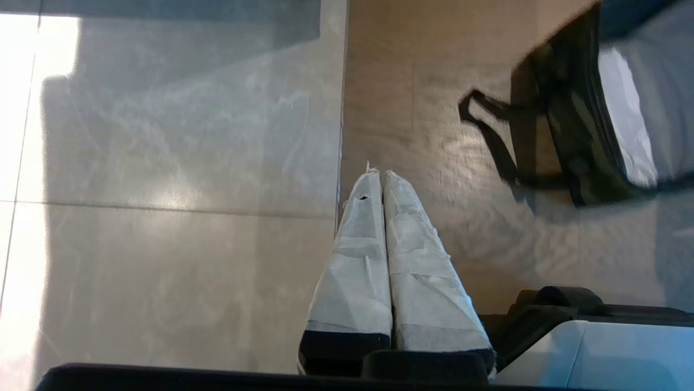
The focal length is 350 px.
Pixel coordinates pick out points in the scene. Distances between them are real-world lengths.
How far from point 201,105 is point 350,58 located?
28.5cm

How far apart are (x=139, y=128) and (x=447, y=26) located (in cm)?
59.2

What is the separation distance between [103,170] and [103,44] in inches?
9.45

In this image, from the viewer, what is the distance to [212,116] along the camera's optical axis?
62.0 centimetres

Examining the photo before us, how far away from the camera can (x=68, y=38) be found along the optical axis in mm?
635

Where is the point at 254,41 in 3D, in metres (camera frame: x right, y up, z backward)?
(-0.190, 0.298, -0.636)

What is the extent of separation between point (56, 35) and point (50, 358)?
587mm

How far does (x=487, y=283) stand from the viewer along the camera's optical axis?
1.958 ft

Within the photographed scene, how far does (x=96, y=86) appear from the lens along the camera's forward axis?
0.62m

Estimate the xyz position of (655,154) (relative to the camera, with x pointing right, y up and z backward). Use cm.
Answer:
(51.3, 8.3, -60.2)

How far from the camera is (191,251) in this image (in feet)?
1.95

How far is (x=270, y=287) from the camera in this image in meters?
0.59

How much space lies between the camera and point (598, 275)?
0.60m

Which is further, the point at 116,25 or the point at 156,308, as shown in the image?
the point at 116,25

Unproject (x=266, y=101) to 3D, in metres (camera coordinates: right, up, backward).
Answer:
(-0.163, 0.182, -0.624)

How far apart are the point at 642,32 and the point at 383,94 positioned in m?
0.45

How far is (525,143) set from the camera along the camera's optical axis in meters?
0.62

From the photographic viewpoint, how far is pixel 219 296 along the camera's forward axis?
58.6 cm

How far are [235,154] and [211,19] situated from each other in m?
0.27
